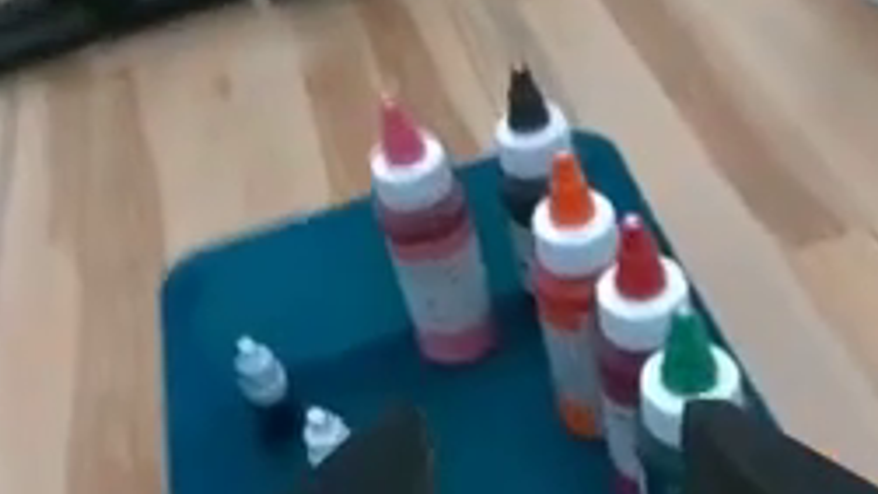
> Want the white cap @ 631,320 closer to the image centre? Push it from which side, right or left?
right
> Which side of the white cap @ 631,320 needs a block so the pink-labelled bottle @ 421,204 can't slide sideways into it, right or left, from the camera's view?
left
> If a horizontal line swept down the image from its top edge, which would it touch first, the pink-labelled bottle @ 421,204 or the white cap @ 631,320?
the pink-labelled bottle
